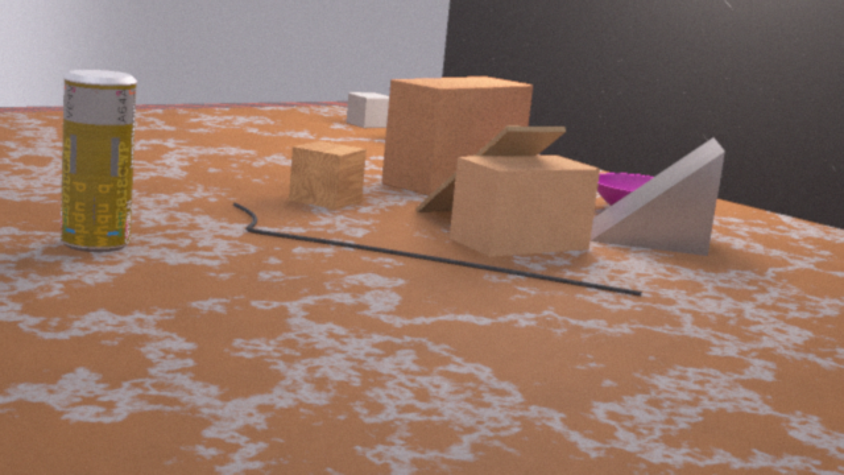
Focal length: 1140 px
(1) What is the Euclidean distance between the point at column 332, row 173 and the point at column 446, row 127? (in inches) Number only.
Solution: 6.5
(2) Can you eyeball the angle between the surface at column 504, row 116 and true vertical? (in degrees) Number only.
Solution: 0
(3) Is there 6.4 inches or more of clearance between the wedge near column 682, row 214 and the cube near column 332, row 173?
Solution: yes
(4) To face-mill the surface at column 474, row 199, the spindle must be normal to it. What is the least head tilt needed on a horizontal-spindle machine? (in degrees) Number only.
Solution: 0
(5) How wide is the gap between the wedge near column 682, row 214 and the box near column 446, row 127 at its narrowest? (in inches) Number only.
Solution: 6.2
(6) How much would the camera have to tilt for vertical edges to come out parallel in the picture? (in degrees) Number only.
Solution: 14
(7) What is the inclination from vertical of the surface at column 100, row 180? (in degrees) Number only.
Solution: 0
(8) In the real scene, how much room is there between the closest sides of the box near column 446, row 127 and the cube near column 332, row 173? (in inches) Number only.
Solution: 3.5
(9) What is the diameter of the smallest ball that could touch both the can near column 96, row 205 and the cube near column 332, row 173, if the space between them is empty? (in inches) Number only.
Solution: 9.2
